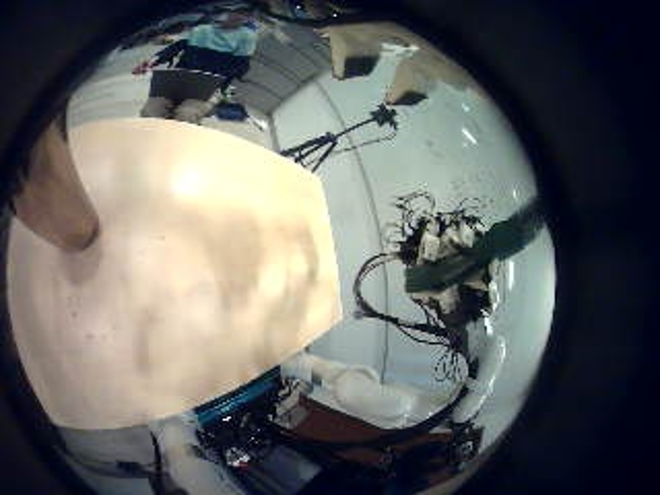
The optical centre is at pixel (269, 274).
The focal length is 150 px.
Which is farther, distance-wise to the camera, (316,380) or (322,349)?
(322,349)

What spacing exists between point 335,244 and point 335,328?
747mm

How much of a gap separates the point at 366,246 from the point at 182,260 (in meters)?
1.142

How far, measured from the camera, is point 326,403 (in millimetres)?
1298

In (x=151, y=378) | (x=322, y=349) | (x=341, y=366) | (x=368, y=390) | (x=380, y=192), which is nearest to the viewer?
(x=151, y=378)

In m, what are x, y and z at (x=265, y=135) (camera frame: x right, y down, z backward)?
(-0.089, -1.698, -1.457)

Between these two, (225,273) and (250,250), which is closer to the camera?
(225,273)

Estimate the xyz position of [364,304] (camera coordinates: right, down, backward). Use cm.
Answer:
(21.6, 7.0, -32.7)

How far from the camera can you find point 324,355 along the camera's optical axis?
1.388 meters

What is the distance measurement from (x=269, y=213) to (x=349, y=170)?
0.988m

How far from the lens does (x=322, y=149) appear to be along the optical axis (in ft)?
3.402

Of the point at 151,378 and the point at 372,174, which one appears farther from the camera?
the point at 372,174

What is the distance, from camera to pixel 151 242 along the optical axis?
255 mm

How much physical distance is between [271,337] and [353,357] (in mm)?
1169

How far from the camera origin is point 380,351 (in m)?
0.990

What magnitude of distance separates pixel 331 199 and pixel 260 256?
3.399ft

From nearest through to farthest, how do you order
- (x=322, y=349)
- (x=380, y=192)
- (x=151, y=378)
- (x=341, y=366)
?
(x=151, y=378) < (x=341, y=366) < (x=380, y=192) < (x=322, y=349)

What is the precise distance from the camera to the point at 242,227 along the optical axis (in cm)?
40.4

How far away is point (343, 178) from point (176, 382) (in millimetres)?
1467

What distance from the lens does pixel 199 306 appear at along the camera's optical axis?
1.031 ft

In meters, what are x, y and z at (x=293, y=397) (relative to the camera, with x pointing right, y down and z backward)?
(0.256, 1.461, -1.517)

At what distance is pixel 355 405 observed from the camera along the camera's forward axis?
256 millimetres

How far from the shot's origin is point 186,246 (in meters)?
0.304
